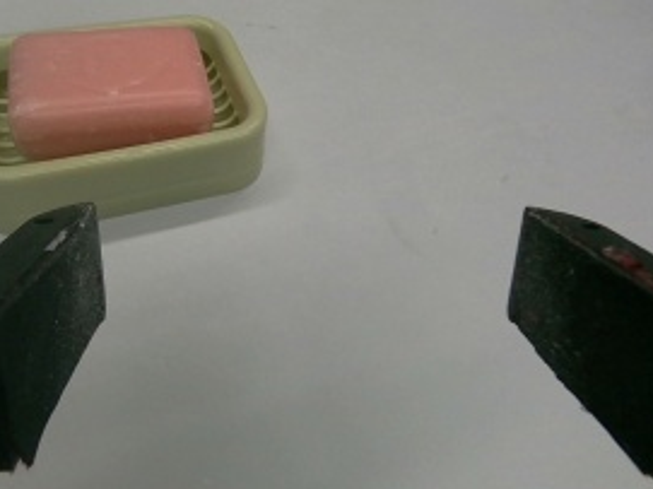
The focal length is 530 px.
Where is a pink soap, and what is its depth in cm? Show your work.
Position in the image: (107, 87)
Opposite edges: (10, 99), (205, 81)
Size in the image = √((205 − 10)² + (99 − 81)²) = 196 px
Physical size ≈ 7.2 cm
Distance from the camera = focal length × physical size / size in the image = 530 × 7.2 / 196 = 19.5 cm
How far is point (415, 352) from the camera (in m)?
0.20
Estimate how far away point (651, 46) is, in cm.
34.6
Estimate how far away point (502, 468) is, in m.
0.18
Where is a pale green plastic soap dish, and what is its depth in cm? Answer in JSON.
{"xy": [133, 179], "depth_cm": 20.5}
